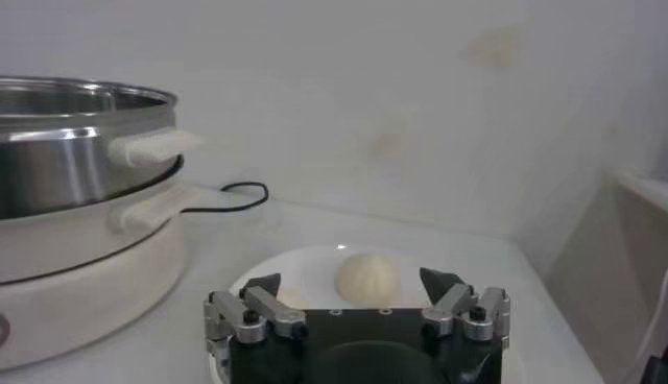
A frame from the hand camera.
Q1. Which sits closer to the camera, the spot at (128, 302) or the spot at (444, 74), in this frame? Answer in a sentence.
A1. The spot at (128, 302) is nearer.

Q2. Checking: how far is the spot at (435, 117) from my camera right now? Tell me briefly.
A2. Close to 587 millimeters.

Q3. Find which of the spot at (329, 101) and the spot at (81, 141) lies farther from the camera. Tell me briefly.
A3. The spot at (329, 101), by depth.

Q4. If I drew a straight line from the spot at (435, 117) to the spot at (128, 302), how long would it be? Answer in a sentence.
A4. My estimate is 511 millimeters.

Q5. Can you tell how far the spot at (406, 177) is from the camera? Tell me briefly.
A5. 629 millimeters or so.

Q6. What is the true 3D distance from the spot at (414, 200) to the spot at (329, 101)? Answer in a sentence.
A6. That's roughly 238 millimeters.

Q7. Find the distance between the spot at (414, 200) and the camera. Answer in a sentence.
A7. The spot at (414, 200) sits about 639 millimeters away.

